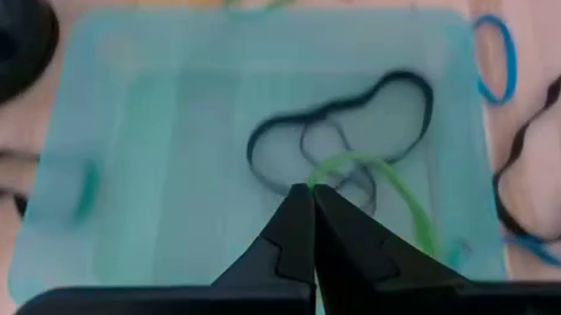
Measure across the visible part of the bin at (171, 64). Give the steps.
Actual span ~ 29.7 cm
Edges: (42, 157), (486, 135)
Span in pixels = sqrt((486 - 42)**2 + (157 - 135)**2) = 445 px
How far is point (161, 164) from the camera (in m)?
0.29
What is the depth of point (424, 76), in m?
0.29
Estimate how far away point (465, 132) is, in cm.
28.0
